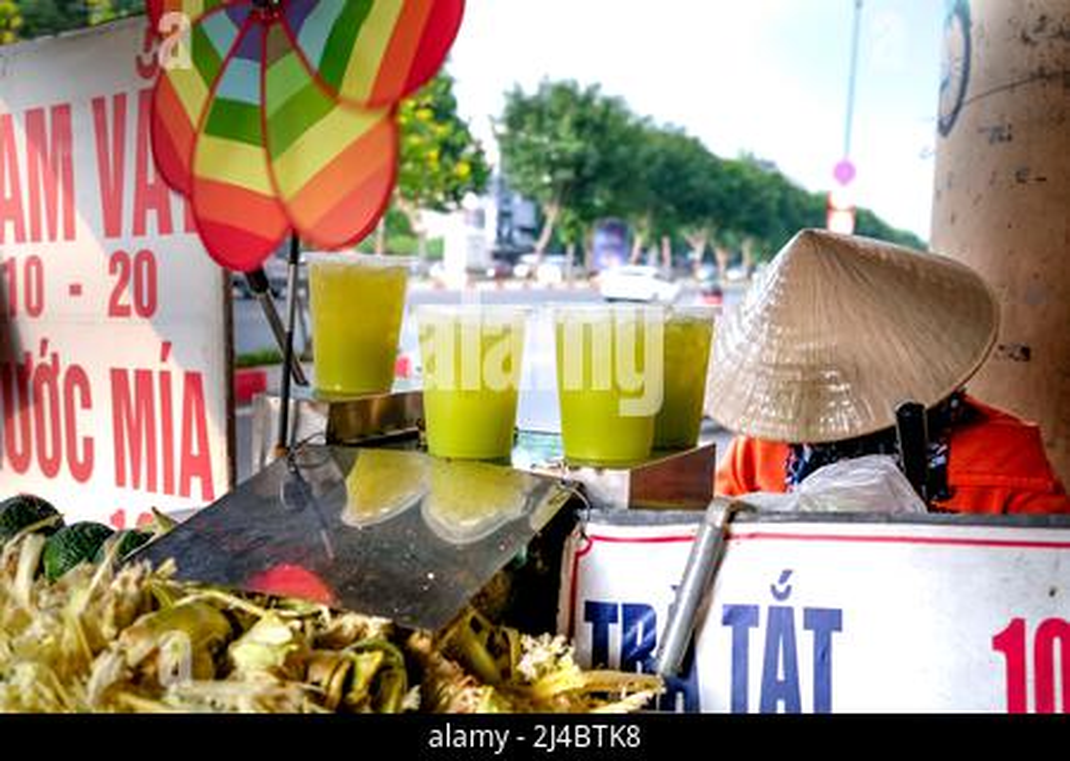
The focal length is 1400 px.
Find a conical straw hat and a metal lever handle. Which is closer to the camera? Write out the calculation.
Conical straw hat: at (847, 338), depth ≈ 151.4 cm
Metal lever handle: at (695, 586), depth ≈ 109.3 cm
Comparison: 109.3 < 151.4
Closer: metal lever handle
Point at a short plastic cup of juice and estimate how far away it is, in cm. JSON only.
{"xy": [607, 381], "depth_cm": 119.4}
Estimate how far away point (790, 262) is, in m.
1.545
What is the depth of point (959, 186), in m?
2.183
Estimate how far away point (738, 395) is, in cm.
159.1
